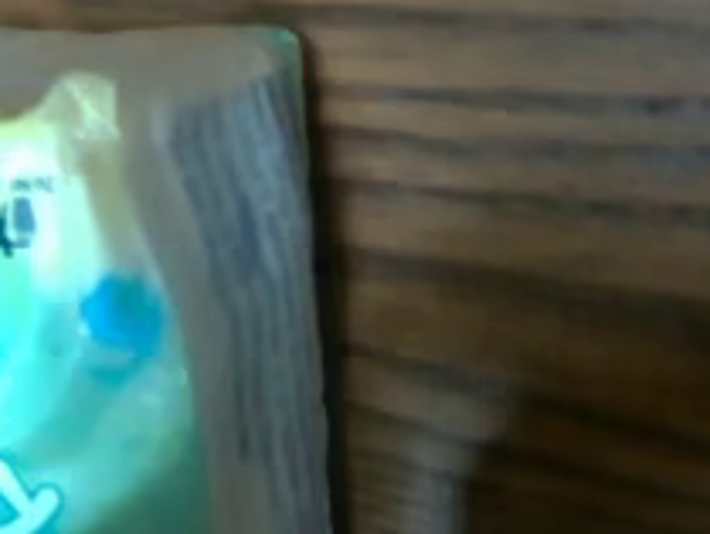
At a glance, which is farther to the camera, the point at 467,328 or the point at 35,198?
the point at 467,328

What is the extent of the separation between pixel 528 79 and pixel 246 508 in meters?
0.041

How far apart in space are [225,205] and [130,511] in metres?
0.025

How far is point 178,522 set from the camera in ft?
0.284

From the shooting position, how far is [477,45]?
9.0 centimetres

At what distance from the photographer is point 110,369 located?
0.265 feet

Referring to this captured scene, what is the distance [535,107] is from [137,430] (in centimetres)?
4.0

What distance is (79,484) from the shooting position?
0.277 feet

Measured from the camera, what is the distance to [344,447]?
4.22 inches

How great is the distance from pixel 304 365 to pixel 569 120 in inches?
1.19

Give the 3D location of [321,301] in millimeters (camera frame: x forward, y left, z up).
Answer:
(103, 4, -3)

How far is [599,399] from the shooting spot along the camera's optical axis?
3.75 inches

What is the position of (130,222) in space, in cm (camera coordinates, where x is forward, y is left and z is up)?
(7.7, 1.6, 0.3)

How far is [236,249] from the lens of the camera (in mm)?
87

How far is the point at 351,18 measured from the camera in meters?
0.094

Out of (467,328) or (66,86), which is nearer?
(66,86)

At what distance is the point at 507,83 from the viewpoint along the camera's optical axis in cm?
9.0

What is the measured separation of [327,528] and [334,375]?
0.049ft

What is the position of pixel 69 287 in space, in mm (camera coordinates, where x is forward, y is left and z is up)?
(78, 21, -1)
